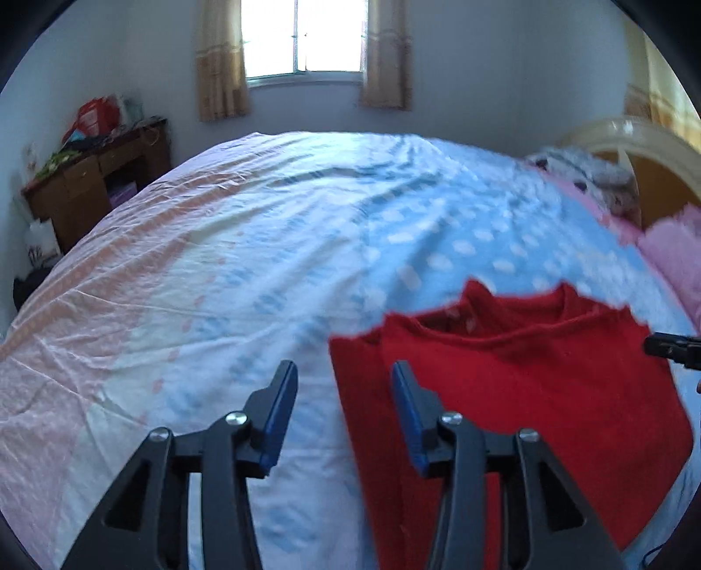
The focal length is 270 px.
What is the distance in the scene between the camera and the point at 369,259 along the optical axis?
0.271m

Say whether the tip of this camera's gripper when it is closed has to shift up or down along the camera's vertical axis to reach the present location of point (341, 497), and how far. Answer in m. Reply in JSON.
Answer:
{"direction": "down", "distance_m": 0.077}

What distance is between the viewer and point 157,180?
60.9 centimetres

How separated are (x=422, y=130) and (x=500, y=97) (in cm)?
73.4

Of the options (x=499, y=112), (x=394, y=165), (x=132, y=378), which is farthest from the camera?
(x=499, y=112)

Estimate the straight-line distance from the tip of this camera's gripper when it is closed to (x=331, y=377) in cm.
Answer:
5.5

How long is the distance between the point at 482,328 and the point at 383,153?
65.1 centimetres

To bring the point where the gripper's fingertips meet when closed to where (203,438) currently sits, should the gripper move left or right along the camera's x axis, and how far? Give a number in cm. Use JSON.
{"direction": "left", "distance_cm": 4.6}

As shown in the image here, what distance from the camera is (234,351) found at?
0.633 feet

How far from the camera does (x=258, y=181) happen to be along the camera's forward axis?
0.471m

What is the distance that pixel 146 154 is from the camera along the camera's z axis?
1.344 metres

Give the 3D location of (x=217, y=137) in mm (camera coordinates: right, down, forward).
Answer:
(-950, -1234, 1622)

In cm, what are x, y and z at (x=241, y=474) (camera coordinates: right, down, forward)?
(-2.8, 4.9, 6.0)

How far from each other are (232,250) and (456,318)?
0.822ft

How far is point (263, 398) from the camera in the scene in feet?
0.293

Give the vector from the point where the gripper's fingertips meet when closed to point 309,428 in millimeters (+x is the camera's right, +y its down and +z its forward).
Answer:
(-20, 46, 23)

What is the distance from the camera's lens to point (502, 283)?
26.0 cm

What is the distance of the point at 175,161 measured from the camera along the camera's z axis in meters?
1.690

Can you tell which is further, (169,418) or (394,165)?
(394,165)

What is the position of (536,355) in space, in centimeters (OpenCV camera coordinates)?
(15.4, 4.4, 16.8)

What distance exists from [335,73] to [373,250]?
1889 millimetres

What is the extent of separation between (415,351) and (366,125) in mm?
1939

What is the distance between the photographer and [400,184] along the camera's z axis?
0.465 meters

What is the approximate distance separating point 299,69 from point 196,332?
2.036 meters

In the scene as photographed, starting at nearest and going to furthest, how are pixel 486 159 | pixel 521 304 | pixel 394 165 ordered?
pixel 521 304
pixel 394 165
pixel 486 159

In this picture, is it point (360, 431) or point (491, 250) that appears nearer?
point (360, 431)
